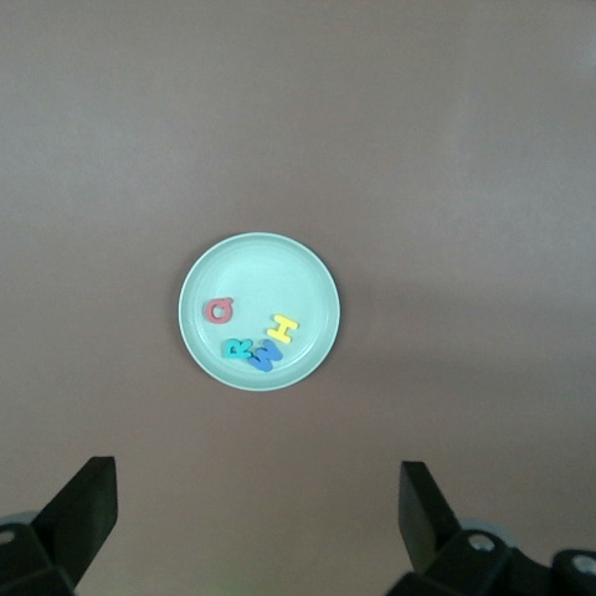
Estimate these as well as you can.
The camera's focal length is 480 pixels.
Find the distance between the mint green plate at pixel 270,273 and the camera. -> 61.2 centimeters.
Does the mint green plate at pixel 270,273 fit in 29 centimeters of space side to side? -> Yes.
